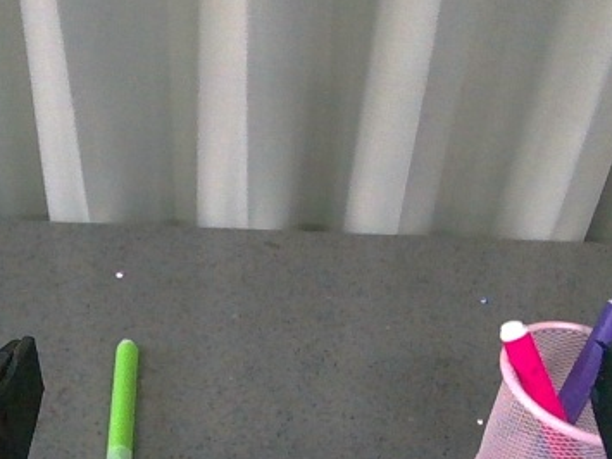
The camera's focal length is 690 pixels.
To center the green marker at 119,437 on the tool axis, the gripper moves 0.088m to the left and 0.260m down.
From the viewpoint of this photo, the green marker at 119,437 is 0.429m away.
